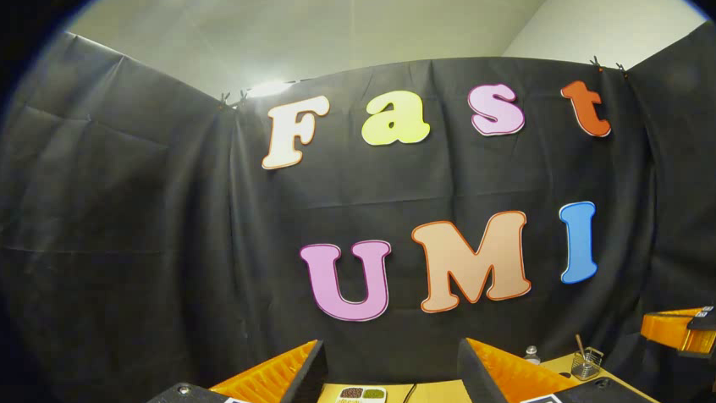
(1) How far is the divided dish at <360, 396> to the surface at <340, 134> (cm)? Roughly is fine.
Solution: 100 centimeters
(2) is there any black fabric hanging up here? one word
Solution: Yes
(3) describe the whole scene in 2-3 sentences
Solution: Large multicolored letters spelling "Fast UMI" are fixed to a black sheet hung around the workspace, with a pale wall and ceiling above it. Two orange and black gripper fingers reach in from the bottom, and another orange piece shows at the right edge. Behind the fingers is a light wooden surface with a small sectioned tray and a few small items on the right, including a dark mesh holder with a stick in it.
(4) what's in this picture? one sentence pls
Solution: A gripper camera view of a black cloth backdrop with colorful letters on it, with orange gripper fingers and a bit of a wooden table at the bottom.
